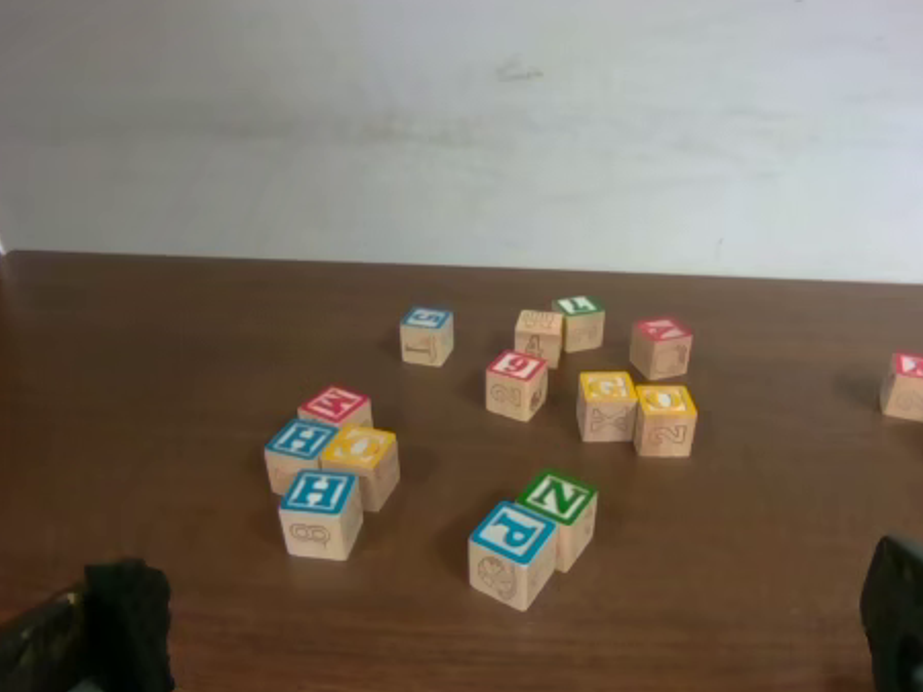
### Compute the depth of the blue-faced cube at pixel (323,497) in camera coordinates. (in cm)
31.1 centimeters.

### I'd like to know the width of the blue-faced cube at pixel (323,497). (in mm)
38 millimeters.

